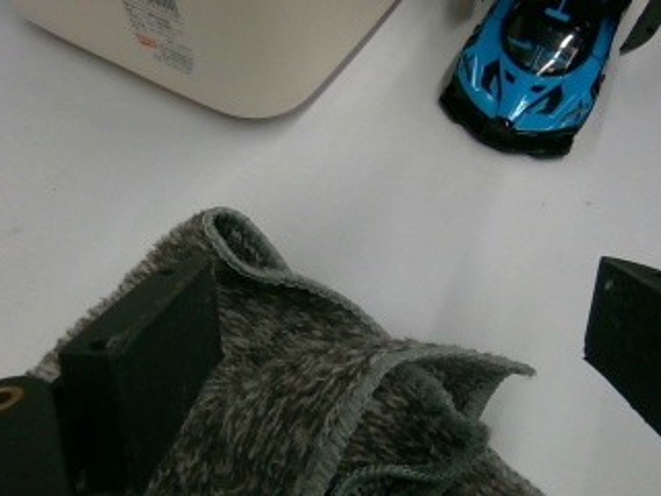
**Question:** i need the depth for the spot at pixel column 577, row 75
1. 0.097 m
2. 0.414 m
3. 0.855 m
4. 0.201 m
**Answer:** 4. 0.201 m

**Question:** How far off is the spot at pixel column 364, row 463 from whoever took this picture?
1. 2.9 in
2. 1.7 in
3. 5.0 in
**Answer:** 3. 5.0 in

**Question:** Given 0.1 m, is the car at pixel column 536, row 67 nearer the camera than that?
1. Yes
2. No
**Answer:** 2. No

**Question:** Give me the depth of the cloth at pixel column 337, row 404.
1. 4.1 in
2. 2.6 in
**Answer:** 1. 4.1 in

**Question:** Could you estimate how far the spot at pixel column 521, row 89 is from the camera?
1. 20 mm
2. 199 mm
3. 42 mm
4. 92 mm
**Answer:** 2. 199 mm

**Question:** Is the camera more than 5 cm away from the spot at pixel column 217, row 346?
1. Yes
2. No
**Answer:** 1. Yes

